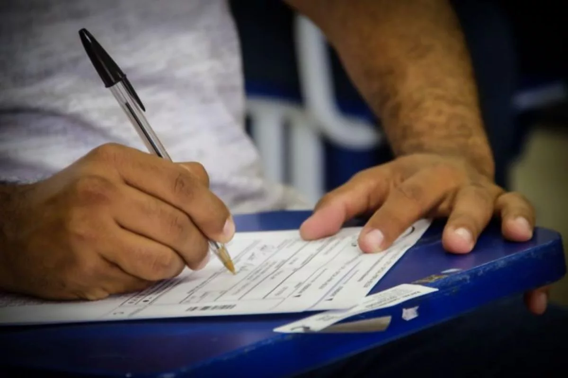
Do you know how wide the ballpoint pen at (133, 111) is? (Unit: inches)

0.4 in

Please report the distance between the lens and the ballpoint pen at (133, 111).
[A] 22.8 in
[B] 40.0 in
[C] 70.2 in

A

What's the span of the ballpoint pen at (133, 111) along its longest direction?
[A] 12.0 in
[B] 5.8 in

B

